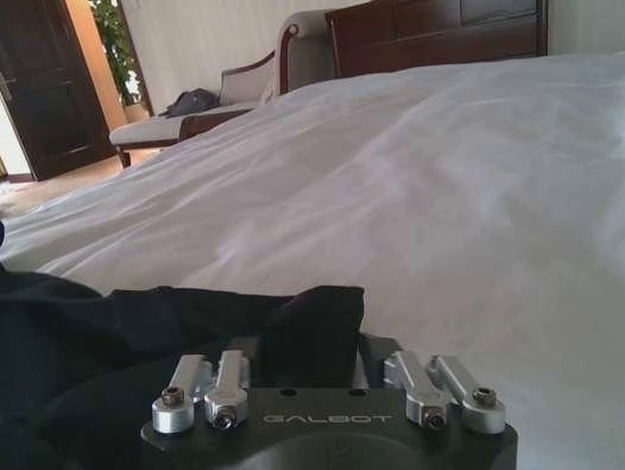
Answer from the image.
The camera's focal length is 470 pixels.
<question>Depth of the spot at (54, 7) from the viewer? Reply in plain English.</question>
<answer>Roughly 14.0 ft from the viewpoint.</answer>
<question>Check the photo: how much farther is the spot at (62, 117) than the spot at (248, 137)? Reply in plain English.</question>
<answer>Depth difference is 11.9 ft.</answer>
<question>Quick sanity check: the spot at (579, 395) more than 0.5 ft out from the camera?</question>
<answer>Yes</answer>
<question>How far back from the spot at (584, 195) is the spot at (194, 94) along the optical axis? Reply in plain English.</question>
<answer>Around 11.1 ft deeper.</answer>
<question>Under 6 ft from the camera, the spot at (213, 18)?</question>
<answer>No</answer>
